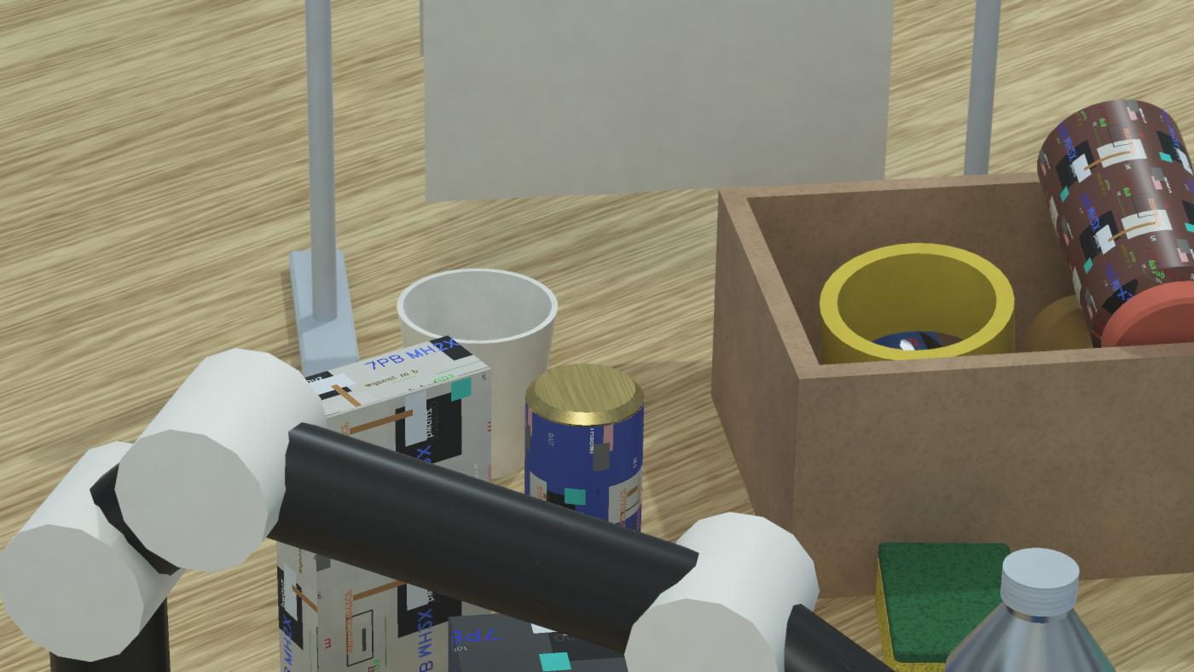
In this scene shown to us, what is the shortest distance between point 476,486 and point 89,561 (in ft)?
0.482

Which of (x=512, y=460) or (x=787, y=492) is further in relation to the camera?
(x=512, y=460)

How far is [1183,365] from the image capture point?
1646 mm

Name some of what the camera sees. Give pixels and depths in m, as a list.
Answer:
- sponge (933, 599): 1.615 m

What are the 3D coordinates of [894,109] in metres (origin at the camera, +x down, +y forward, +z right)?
(-0.138, 2.167, 0.182)

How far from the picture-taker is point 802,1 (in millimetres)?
1830

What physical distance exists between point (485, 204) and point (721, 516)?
701 millimetres

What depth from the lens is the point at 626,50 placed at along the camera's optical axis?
1.829m

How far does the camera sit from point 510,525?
4.326ft

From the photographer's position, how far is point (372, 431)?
1.521 metres

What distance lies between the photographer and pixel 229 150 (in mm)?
2100

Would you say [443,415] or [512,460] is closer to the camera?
[443,415]

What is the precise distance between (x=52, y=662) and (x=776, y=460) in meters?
0.432

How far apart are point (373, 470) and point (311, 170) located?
55.4 centimetres

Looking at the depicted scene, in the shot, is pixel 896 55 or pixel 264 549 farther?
pixel 896 55

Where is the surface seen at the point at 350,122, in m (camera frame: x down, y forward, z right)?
(-0.129, 2.138, -0.148)

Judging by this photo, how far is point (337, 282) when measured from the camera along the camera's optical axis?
1.927 metres

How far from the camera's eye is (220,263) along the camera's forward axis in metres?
1.971
